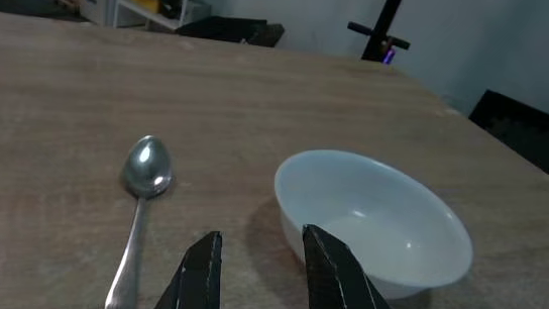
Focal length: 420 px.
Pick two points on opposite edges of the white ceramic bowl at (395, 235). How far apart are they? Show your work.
Actual size ≈ 13.5 cm
Endpoints: (274, 181), (468, 268)
Size in pixels = √((468 - 274)² + (268 - 181)²) = 213 px
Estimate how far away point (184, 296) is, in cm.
8.1
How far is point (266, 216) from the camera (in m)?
0.325
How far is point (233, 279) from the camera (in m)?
0.264
